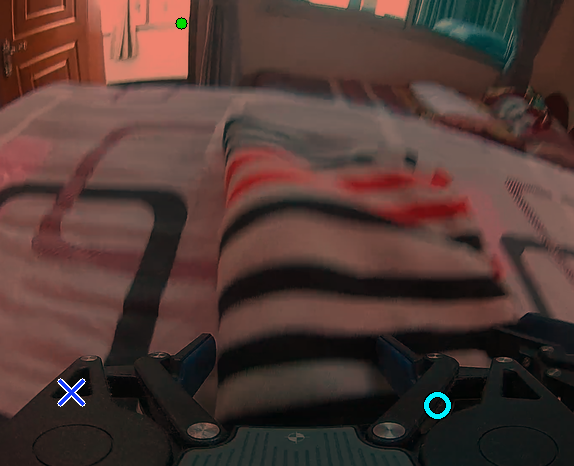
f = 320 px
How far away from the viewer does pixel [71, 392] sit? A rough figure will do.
roughly 70 millimeters
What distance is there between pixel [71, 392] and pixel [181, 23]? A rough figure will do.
roughly 3277 millimeters
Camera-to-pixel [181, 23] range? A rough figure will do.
roughly 2413 millimeters
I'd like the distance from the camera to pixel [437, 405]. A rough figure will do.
roughly 67 millimeters
